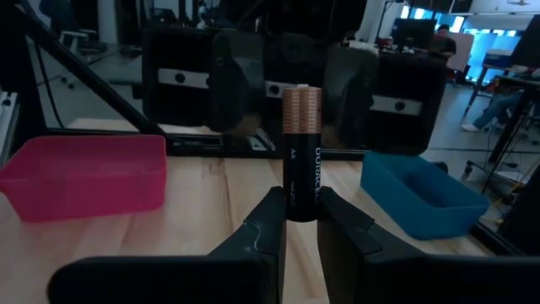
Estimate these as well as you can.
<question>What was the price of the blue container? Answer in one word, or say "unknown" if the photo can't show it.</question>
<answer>Unknown</answer>
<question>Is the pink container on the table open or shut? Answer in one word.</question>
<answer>Open</answer>
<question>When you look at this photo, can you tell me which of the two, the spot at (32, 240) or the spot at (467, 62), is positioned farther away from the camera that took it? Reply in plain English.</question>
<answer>The spot at (467, 62) is further away.</answer>
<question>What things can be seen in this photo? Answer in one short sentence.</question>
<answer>A black gripper holds a Duracell AA battery above a wooden table with a pink bin and a blue bin, with black equipment and an office-like room behind.</answer>
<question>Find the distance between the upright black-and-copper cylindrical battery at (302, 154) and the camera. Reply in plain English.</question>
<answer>I'd estimate 3.9 inches.</answer>
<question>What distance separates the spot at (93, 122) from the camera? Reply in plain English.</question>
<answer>Looks like 24.0 inches.</answer>
